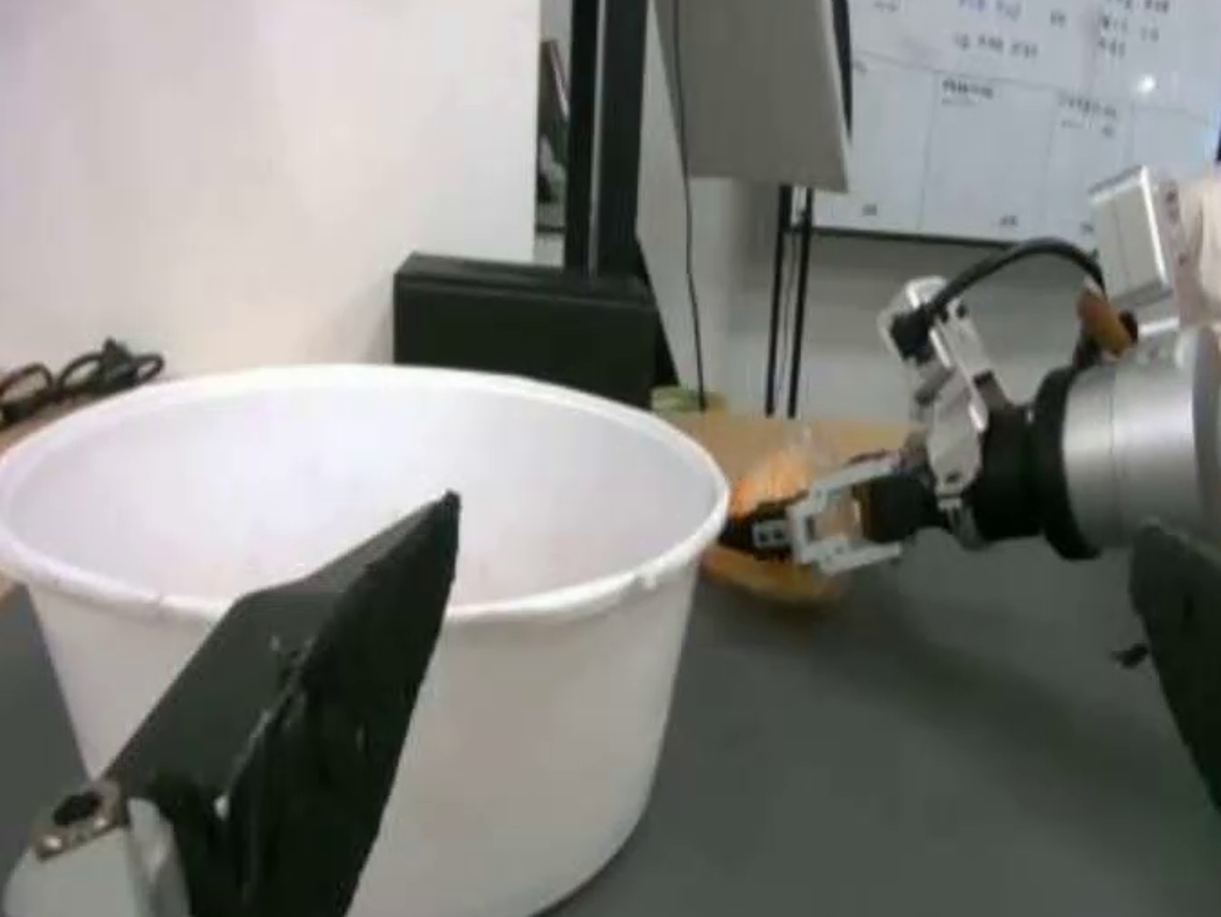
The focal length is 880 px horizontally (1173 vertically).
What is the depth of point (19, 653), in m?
0.368
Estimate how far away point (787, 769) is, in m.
0.367
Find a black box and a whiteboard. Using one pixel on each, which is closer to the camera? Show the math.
Black box: at (528, 319), depth ≈ 68.8 cm
Whiteboard: at (1042, 38), depth ≈ 290.2 cm
Compare the depths: 68.8 < 290.2
Closer: black box
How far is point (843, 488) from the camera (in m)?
0.456
